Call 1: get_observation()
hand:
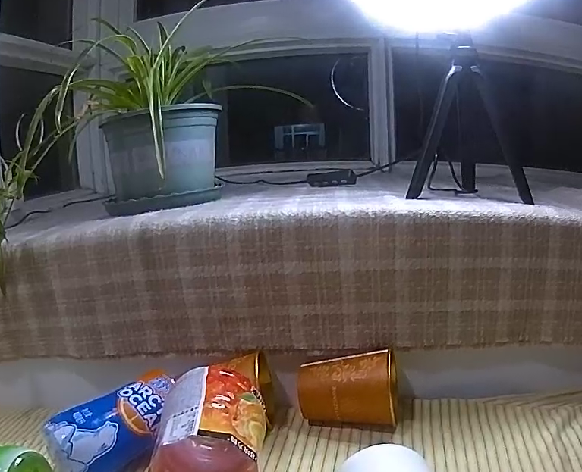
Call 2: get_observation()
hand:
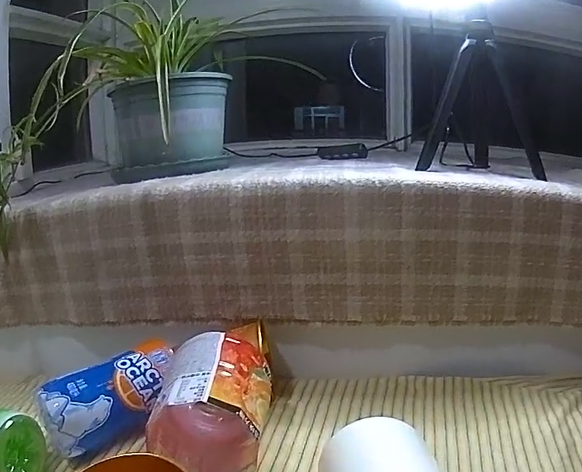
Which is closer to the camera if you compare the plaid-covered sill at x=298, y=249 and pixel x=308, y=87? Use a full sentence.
Looking at the plaid-covered sill at x=298, y=249 and pixel x=308, y=87, what sits nearer the lens is the plaid-covered sill at x=298, y=249.
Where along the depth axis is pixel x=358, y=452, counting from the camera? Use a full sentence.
From the look of it, pixel x=358, y=452 is 0.241m from the camera.
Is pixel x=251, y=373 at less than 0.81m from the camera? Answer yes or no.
yes
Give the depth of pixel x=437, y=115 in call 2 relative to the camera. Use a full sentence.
Pixel x=437, y=115 in call 2 appears at a camera distance of 0.452m.
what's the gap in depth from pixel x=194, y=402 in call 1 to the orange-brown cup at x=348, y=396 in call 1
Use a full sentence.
The additional distance from the camera to the orange-brown cup at x=348, y=396 in call 1, beyond pixel x=194, y=402 in call 1, is 0.074m.
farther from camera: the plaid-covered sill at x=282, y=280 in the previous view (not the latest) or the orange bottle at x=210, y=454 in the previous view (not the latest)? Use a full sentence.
As for the plaid-covered sill at x=282, y=280 in the previous view (not the latest) and the orange bottle at x=210, y=454 in the previous view (not the latest), the farther away is the plaid-covered sill.
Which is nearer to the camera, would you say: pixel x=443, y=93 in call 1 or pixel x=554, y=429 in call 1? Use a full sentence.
Between pixel x=554, y=429 in call 1 and pixel x=443, y=93 in call 1, the nearer to the camera turns out to be pixel x=554, y=429 in call 1.
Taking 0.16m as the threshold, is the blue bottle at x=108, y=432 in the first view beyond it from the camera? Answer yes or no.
yes
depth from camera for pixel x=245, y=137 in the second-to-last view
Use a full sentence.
Seen from the camera, pixel x=245, y=137 in the second-to-last view lies at a depth of 1.228m.
